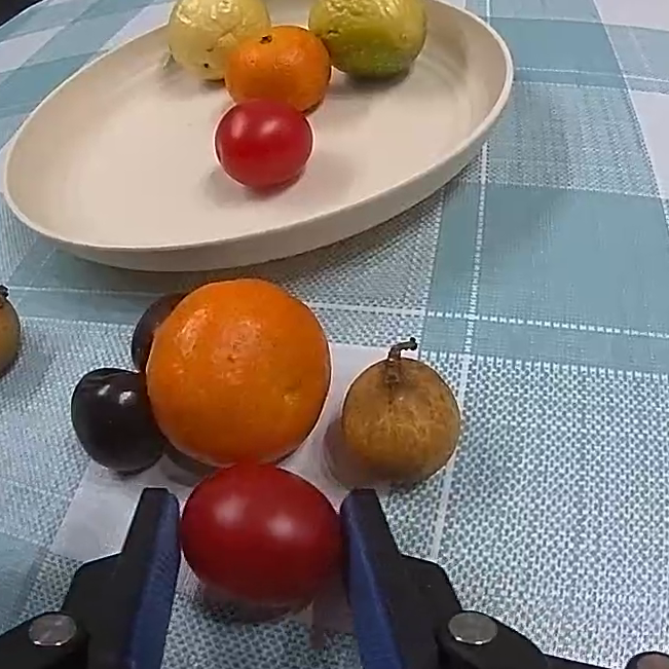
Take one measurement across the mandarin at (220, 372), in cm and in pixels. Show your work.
Actual size ~ 4.2 cm
Opposite edges: (146, 378), (329, 364)
Size in the image = sqrt((329 - 146)**2 + (378 - 364)**2) = 184 px
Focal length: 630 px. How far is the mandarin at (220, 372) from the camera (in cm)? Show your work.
Depth = focal length * actual size / size in the image = 630 * 4.2 / 184 = 14.4 cm
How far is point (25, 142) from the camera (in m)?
0.259
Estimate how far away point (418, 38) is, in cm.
24.2
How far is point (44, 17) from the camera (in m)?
0.528
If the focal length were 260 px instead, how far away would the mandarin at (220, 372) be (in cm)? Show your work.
Depth = focal length * actual size / size in the image = 260 * 4.2 / 184 = 5.9 cm
